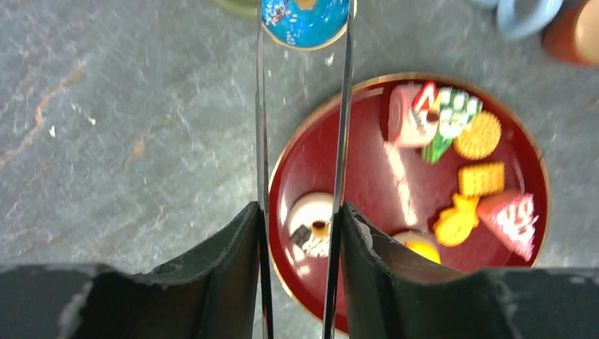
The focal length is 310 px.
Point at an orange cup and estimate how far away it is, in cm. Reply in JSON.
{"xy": [571, 40], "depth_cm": 26.8}
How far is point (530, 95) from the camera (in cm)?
32.4
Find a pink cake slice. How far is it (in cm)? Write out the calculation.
Pixel: (506, 208)
Edge pixels: (497, 237), (533, 203)
Apparent size = √((533 - 497)² + (237 - 203)²) = 50 px
Real size ≈ 4.8 cm
Depth = focal length × real size / apparent size = 310 × 4.8 / 50 = 29.8 cm
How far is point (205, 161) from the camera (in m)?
0.34
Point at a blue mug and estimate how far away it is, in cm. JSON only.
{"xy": [514, 28], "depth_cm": 27.6}
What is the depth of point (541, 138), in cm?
33.2
